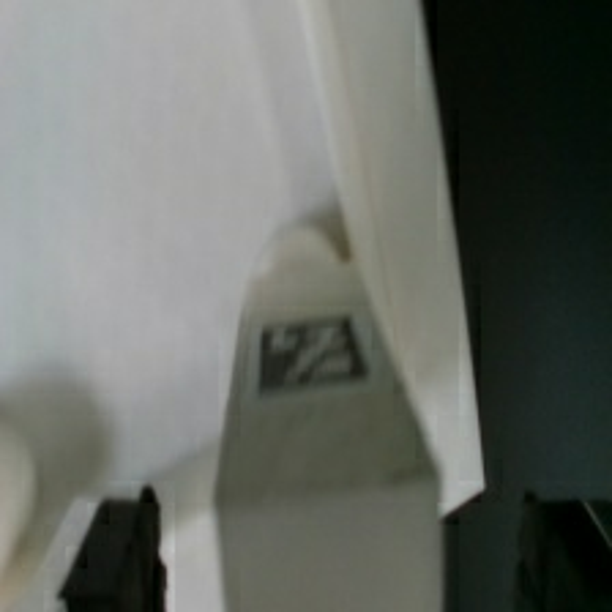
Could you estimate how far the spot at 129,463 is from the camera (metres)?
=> 0.153 metres
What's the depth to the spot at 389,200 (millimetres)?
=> 118 millimetres
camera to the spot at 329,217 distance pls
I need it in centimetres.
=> 14.2 centimetres
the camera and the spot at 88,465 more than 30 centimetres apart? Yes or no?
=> No
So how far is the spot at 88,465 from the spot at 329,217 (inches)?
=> 3.8 inches
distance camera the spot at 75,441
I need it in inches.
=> 5.9 inches
